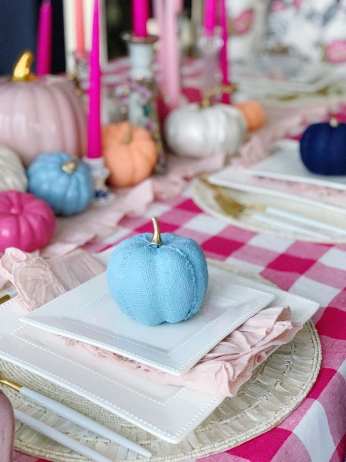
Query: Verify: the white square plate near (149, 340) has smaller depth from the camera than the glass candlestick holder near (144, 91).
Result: yes
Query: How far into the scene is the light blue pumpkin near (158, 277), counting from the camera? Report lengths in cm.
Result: 97.3 centimeters
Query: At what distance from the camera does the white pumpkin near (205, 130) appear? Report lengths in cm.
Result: 151.6 centimeters
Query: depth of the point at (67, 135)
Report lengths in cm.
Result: 135.2 centimeters
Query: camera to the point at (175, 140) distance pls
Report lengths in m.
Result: 1.535 meters
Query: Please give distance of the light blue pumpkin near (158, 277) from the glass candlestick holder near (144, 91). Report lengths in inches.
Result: 22.8 inches
